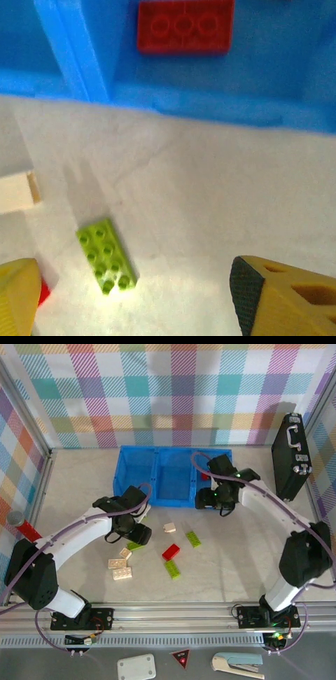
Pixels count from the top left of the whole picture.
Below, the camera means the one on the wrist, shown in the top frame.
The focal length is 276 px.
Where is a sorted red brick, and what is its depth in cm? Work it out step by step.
Location: (184, 26)
Edge pixels: (137, 27), (232, 27)
Apparent span = 232 - 137 = 95 px
Physical span ≈ 6.5 cm
Distance from the camera = focal length × physical span / apparent span = 276 × 6.5 / 95 = 18.9 cm
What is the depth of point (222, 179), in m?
0.218
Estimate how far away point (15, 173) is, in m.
0.258
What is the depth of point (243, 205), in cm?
21.7
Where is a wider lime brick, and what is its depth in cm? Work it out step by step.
Location: (106, 255)
Edge pixels: (91, 223), (122, 289)
Apparent span = √((122 - 91)² + (289 - 223)²) = 73 px
Physical span ≈ 6.2 cm
Distance from the camera = focal length × physical span / apparent span = 276 × 6.2 / 73 = 23.4 cm
